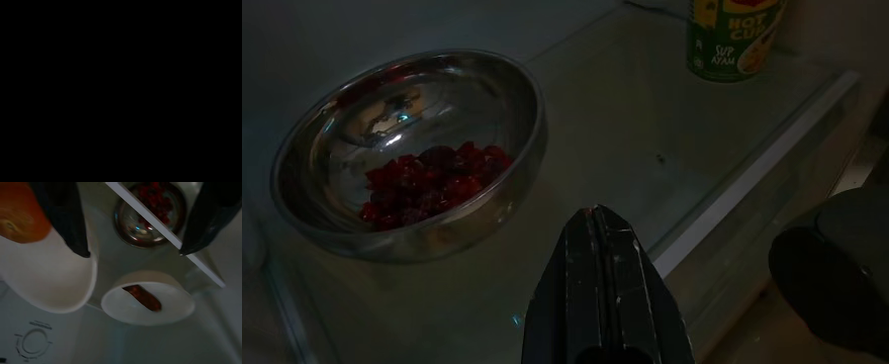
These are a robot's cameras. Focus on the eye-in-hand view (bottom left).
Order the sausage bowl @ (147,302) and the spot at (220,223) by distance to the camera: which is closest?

the spot at (220,223)

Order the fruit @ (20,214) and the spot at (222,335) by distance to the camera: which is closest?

the fruit @ (20,214)

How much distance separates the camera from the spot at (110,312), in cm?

approx. 28.5 centimeters

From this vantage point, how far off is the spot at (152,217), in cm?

approx. 15.6 centimeters

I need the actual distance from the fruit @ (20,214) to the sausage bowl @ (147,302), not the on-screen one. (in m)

approx. 0.233 meters

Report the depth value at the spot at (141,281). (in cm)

approx. 22.6 centimeters

